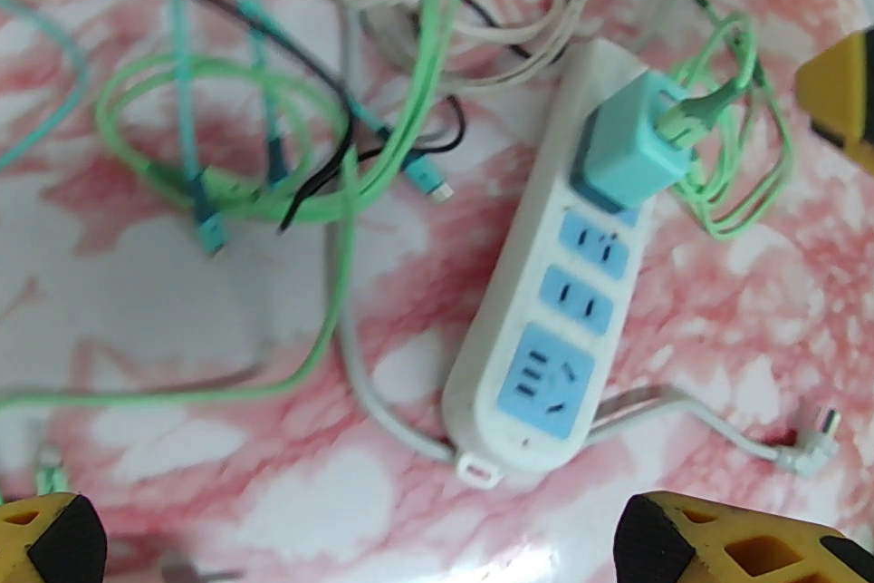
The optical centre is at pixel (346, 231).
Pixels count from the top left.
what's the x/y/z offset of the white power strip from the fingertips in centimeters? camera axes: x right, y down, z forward (7.2, -1.2, 11.5)
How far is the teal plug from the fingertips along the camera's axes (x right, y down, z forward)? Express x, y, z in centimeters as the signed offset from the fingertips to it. (9.9, -7.1, 10.1)
